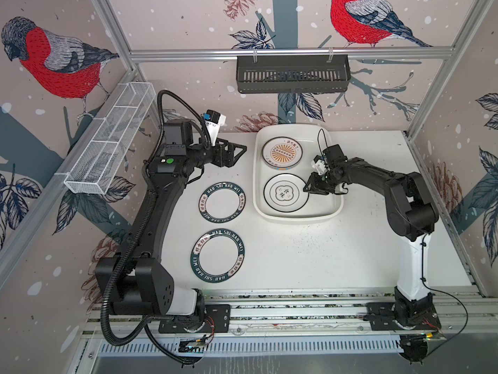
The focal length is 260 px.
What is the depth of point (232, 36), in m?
0.926
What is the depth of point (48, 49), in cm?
64.4
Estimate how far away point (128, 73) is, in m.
0.958
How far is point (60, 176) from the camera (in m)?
0.642
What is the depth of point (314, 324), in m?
0.744
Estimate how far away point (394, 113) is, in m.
1.198
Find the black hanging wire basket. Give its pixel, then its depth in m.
(255, 73), 0.956 m
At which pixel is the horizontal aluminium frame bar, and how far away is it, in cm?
(247, 52), 93.8 cm
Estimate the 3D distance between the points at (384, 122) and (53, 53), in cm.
123.9
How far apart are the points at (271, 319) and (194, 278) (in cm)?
27.4
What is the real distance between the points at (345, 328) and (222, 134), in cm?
92.5
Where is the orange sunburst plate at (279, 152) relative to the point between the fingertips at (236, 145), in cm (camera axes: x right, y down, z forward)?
13.4, 1.7, 34.9
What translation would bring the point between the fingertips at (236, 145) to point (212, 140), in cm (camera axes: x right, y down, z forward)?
-5.3, -1.0, -8.4
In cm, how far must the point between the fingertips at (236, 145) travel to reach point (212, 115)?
14.1
